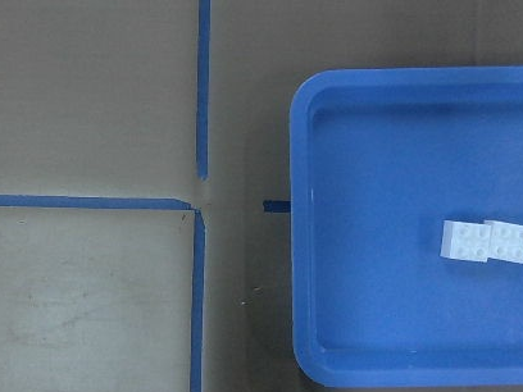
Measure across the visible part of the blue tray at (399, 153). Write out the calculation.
True size: about 26.5 cm
Opposite edges: (435, 69), (435, 384)
Apparent size = 384 - 69 = 315 px
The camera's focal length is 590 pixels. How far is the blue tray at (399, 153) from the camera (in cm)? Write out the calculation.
Depth = focal length * true size / apparent size = 590 * 26.5 / 315 = 49.6 cm
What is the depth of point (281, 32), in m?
0.53
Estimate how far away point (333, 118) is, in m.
0.53
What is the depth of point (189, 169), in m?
0.54
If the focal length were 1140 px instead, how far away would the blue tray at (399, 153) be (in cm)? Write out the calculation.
Depth = focal length * true size / apparent size = 1140 * 26.5 / 315 = 95.9 cm
